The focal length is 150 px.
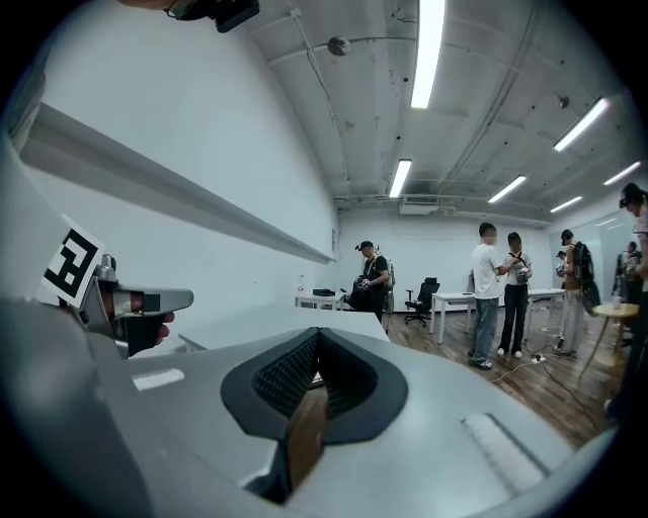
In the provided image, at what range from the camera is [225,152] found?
0.73 meters

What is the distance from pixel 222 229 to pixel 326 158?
245.4 centimetres

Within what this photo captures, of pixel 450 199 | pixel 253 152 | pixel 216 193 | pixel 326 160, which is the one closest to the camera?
pixel 216 193

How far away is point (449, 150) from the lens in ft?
6.29

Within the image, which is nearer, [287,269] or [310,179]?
[287,269]

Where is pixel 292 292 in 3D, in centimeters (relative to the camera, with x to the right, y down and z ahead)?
(-37.6, 41.9, 187.6)

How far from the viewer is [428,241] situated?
359.6cm

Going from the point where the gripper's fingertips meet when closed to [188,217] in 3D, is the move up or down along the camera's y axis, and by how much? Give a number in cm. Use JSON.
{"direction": "up", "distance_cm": 29.0}

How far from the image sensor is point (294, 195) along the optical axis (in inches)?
65.34

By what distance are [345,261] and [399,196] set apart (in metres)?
2.19

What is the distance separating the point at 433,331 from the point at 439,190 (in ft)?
10.74

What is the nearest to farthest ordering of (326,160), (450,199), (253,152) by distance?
(253,152), (326,160), (450,199)

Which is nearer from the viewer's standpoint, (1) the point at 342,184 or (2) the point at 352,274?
(1) the point at 342,184

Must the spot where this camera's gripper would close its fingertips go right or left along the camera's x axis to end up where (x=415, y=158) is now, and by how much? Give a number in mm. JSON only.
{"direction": "right", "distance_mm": 1769}

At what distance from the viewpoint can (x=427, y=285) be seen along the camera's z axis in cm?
310.8

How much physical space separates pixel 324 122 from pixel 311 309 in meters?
2.48

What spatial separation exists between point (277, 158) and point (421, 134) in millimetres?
2285

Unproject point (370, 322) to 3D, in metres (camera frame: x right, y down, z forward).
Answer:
(0.344, 0.451, 1.029)

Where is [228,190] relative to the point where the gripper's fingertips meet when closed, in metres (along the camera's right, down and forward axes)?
(-0.554, -0.465, 0.684)

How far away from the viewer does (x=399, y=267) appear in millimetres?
3712

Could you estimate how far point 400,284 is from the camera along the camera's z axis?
3.64 meters

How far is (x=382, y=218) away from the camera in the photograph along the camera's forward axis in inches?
158.85

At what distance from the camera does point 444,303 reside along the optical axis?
191.7cm

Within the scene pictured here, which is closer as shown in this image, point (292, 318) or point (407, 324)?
point (292, 318)

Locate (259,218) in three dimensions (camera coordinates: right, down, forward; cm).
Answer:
(-46.9, -31.3, 108.7)

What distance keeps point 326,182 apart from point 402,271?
2.87 meters

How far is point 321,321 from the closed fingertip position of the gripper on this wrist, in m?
1.02
